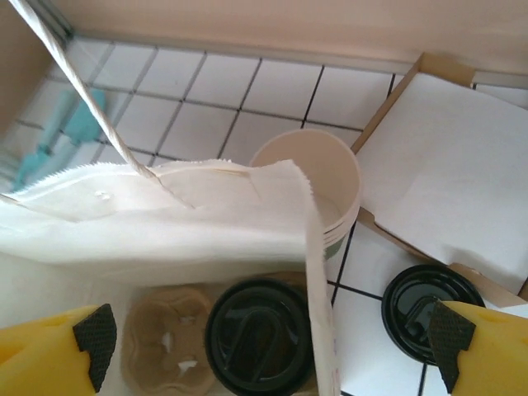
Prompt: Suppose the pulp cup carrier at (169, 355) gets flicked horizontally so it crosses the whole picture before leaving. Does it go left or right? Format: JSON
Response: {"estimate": "right"}

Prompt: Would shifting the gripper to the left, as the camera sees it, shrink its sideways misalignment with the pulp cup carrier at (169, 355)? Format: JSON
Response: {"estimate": "yes"}

